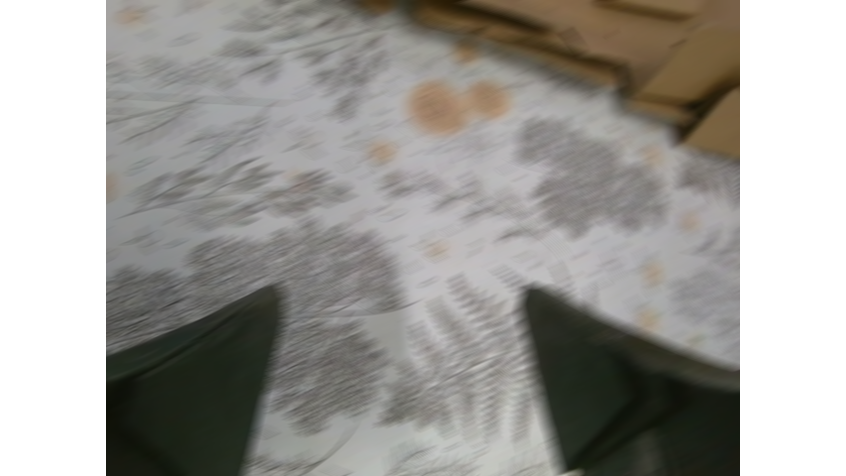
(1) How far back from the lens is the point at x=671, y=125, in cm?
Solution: about 35.4cm
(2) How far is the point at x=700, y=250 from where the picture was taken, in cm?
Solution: about 32.7cm
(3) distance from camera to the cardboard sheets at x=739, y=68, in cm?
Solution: about 30.8cm
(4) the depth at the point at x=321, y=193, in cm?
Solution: about 23.5cm
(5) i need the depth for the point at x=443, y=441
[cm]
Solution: about 22.1cm
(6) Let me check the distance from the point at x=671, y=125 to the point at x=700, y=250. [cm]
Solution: about 10.5cm
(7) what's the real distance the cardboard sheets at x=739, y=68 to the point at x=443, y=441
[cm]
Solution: about 32.3cm
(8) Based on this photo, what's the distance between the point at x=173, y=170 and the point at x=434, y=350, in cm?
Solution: about 16.5cm
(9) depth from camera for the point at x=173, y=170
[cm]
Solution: about 21.1cm
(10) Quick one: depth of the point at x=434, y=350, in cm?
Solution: about 23.3cm
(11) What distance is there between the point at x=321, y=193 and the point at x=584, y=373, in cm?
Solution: about 17.5cm
